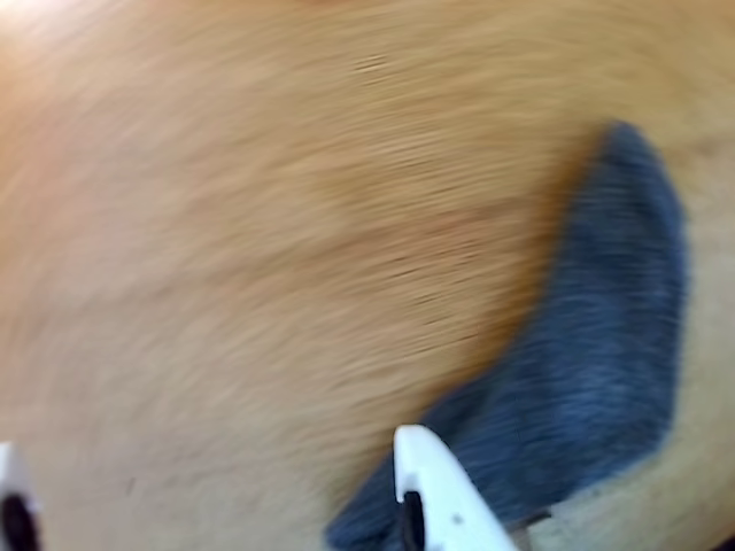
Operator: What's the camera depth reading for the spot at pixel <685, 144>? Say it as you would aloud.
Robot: eleven centimetres
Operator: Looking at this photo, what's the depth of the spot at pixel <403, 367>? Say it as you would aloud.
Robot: twelve centimetres
